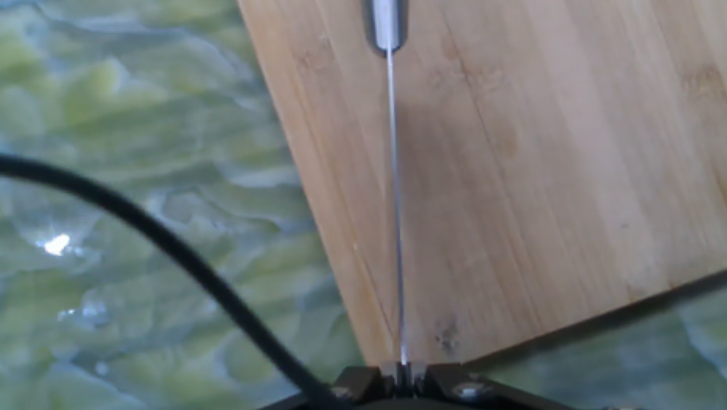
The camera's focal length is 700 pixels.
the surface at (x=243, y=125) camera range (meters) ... 0.387
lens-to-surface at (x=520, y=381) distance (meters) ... 0.371
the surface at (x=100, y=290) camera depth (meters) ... 0.396
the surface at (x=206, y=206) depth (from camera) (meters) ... 0.390
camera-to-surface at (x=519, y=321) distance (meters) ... 0.354
